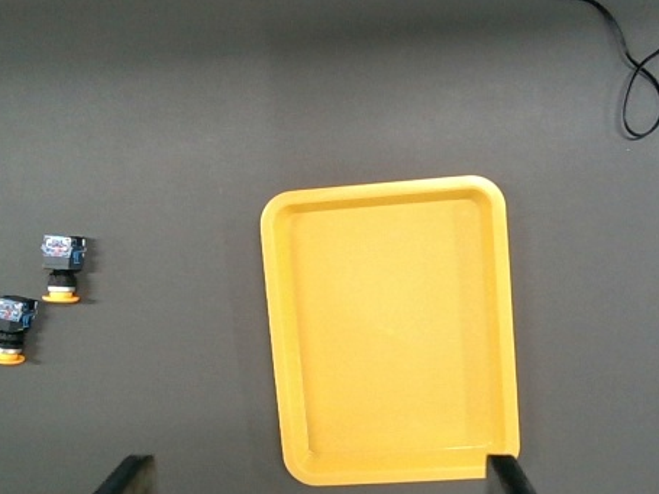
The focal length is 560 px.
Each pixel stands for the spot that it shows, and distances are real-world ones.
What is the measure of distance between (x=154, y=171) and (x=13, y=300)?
22.8 cm

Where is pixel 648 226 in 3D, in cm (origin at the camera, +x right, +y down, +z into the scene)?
(34.8, -2.2, 60.0)

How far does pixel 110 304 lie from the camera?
682 mm

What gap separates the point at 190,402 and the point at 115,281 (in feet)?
0.561

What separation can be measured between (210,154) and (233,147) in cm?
2.9

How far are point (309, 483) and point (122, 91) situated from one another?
0.502m

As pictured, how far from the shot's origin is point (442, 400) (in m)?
0.633

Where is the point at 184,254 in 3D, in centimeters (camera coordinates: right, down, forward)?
(-17.1, 0.9, 66.7)

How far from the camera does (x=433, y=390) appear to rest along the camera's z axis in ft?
2.078

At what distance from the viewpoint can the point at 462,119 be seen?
621 mm

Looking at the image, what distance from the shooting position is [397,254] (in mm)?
633

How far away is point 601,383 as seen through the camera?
0.612 m

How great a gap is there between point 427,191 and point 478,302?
137 millimetres

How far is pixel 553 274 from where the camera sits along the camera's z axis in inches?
24.18

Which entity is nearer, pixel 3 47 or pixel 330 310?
pixel 330 310

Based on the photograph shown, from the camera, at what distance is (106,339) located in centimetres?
68.5

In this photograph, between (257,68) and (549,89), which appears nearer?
(549,89)

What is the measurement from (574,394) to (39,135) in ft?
2.282

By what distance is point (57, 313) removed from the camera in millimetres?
692

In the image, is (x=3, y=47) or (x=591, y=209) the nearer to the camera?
(x=591, y=209)

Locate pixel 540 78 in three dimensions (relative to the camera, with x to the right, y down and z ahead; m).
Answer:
(0.229, -0.182, 0.609)
